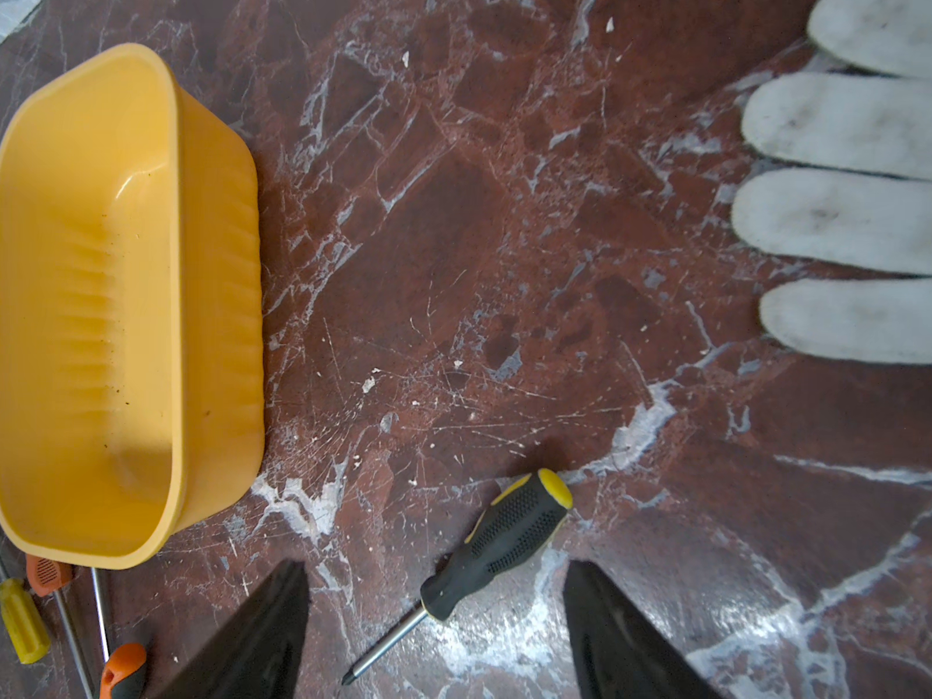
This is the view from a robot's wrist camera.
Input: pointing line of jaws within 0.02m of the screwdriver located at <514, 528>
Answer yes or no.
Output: No.
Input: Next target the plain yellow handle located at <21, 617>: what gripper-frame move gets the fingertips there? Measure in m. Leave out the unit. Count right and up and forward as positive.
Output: [-0.321, -0.221, 0.122]
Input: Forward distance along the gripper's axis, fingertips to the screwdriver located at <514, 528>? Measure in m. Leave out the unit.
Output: 0.052
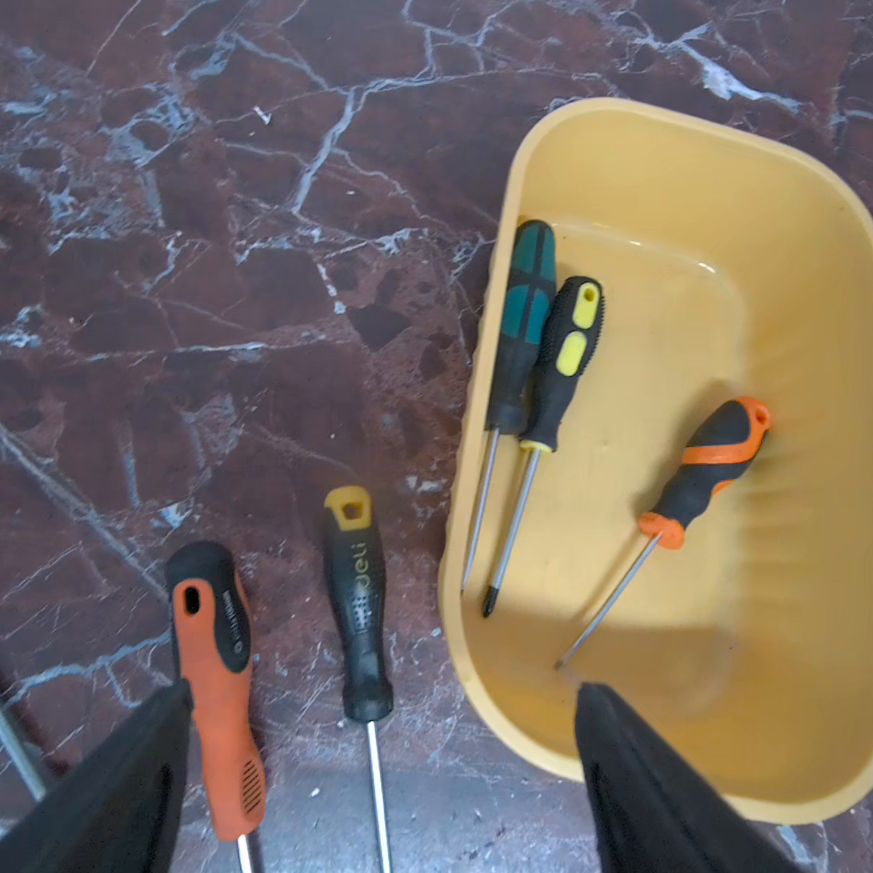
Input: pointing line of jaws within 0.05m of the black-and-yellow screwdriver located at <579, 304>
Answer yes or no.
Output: No.
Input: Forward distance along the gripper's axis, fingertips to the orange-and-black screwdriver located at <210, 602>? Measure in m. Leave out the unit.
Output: 0.076
